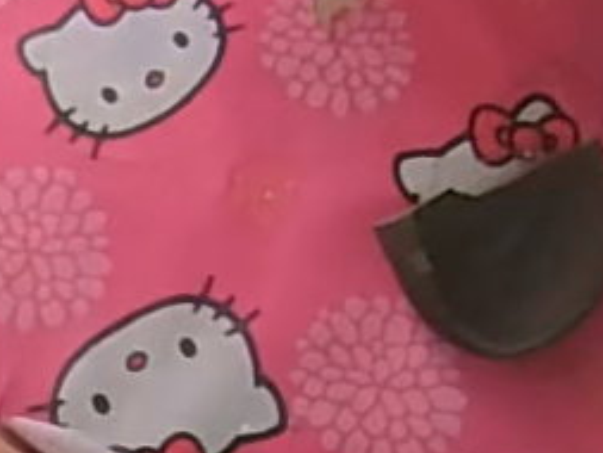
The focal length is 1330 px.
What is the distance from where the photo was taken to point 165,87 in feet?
1.795

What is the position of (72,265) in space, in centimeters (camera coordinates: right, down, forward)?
(-8.9, 1.5, 51.3)

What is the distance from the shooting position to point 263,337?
50.4 cm

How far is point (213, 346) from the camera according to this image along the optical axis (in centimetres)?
50.2

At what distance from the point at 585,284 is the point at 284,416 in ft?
0.396

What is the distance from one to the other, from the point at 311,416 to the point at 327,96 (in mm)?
134

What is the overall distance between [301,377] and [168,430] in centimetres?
5.4

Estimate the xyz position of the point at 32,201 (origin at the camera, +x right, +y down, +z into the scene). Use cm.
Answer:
(-10.7, -1.0, 52.3)

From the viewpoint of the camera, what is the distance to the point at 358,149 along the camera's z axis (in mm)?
539

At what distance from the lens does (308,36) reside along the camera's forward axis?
0.558 m

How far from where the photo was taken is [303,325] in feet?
1.662

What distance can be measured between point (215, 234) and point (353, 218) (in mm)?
55

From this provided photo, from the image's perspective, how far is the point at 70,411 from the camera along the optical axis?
19.22 inches

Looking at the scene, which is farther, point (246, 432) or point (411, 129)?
point (411, 129)

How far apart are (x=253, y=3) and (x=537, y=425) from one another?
20.9 cm

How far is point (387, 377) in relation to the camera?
19.70 inches

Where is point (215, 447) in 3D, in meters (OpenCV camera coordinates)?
(-0.031, 0.081, 0.486)

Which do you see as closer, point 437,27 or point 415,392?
point 415,392

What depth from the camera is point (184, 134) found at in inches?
21.17
